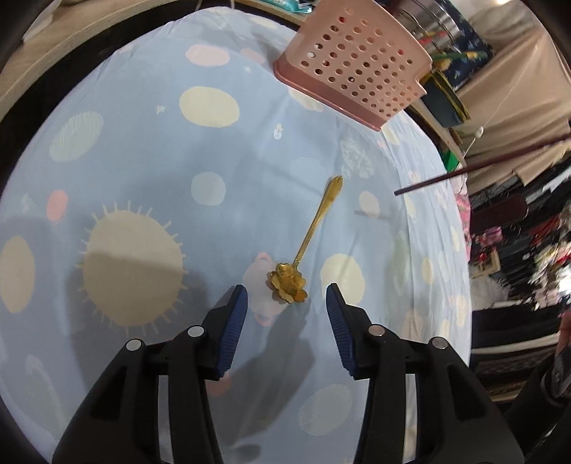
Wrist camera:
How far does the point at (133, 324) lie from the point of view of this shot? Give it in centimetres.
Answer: around 8.5 cm
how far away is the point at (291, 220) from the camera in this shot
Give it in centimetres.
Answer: around 15.4 cm
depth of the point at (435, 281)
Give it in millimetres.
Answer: around 239 mm
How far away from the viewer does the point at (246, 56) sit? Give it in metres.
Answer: around 0.193 m
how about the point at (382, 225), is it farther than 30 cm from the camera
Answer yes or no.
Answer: no
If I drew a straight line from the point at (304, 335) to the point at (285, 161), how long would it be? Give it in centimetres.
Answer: around 13.0 cm
